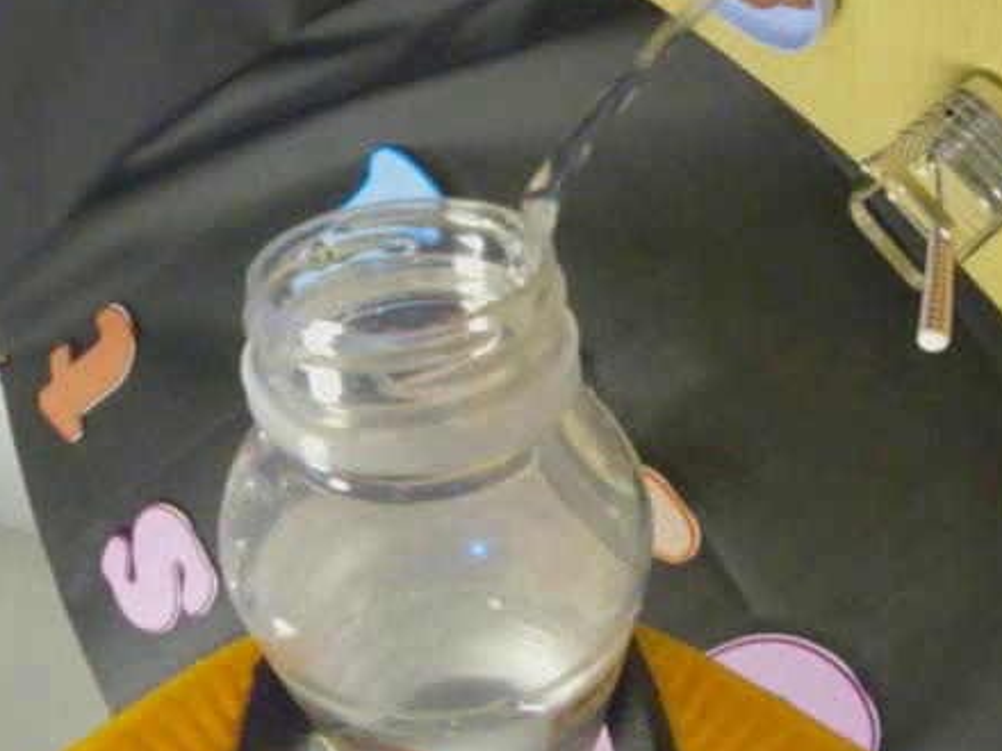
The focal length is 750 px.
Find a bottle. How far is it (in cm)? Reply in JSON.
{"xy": [436, 526], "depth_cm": 9.0}
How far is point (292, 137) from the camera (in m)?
1.08
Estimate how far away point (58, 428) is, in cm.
117.0
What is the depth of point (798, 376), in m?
0.65
